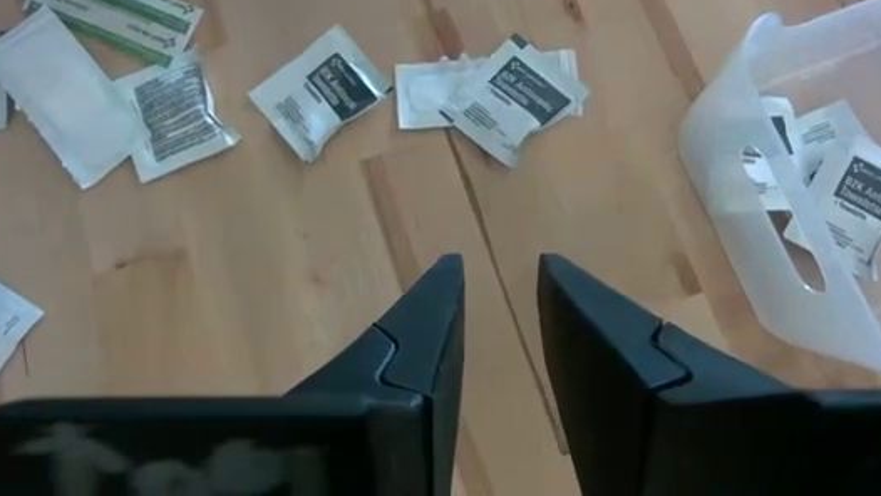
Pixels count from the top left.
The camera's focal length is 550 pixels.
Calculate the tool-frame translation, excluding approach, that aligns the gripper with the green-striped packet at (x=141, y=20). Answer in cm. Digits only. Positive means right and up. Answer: [-17.2, 4.1]
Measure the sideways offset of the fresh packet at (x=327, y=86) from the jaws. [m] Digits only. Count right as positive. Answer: -0.076
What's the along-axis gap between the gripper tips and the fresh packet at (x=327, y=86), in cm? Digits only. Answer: 17.3
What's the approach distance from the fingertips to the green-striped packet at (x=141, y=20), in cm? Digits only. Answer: 19.0
